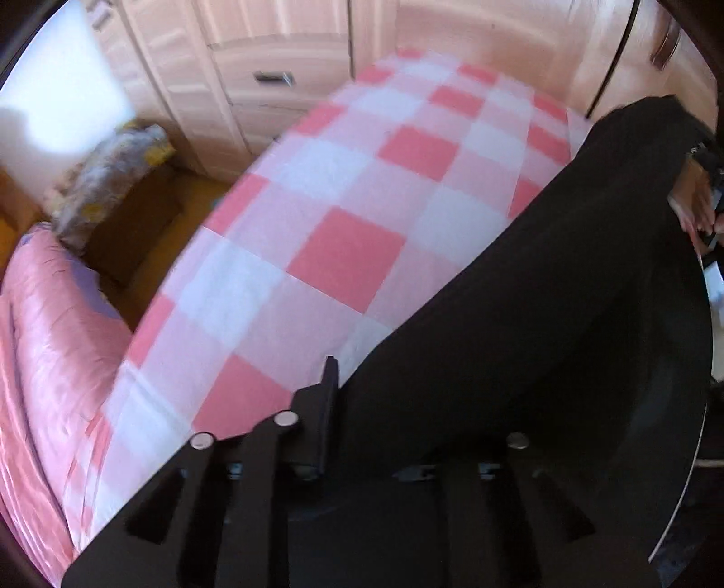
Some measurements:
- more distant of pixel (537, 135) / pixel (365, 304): Pixel (537, 135)
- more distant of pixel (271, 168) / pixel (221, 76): Pixel (221, 76)
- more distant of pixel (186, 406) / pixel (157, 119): Pixel (157, 119)
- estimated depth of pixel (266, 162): 20 cm
